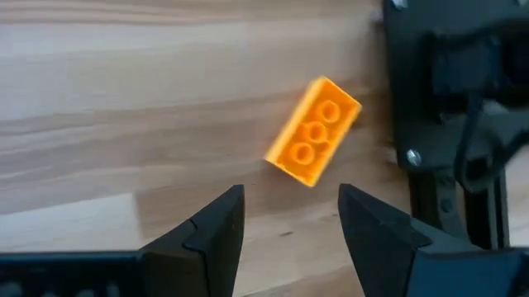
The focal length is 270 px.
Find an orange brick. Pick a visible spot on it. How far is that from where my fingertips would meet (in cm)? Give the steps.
Where the fingertips would meet: pixel (294, 194), depth ≈ 10.9 cm
Orange brick: pixel (312, 131), depth ≈ 17.3 cm
Forward = object depth - fingertip depth = 17.3 - 10.9 = 6.4 cm
Right of the fingertips ≈ 1.8 cm
Down from the fingertips ≈ -3.0 cm
Straight-line distance = √(forward² + right² + down²) = √(6.4² + 1.8² + (-3.0)²) = 7.3 cm
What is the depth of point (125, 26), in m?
0.16
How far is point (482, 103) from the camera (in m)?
0.15
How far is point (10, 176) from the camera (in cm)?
15.5
